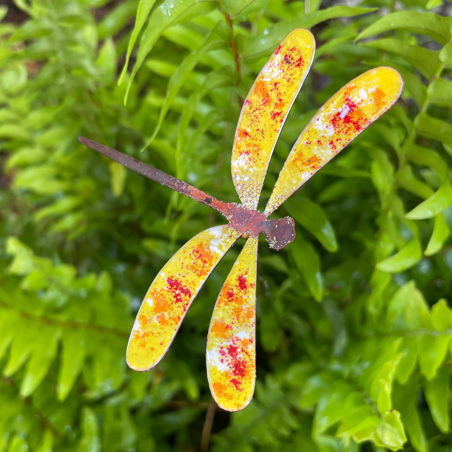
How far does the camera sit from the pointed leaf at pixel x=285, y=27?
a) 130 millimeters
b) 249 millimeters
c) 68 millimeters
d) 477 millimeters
b
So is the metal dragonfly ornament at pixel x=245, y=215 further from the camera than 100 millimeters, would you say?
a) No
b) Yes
b
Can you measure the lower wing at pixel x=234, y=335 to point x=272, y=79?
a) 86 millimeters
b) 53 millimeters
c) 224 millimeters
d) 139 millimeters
a
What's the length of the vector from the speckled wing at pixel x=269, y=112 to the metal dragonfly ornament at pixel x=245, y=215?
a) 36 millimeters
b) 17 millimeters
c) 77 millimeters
a
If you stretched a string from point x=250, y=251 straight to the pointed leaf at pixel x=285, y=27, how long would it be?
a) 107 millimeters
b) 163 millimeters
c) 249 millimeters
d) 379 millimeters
a
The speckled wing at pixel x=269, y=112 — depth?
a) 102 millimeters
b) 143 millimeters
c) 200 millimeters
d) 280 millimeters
c
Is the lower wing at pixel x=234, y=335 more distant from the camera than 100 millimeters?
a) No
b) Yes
b
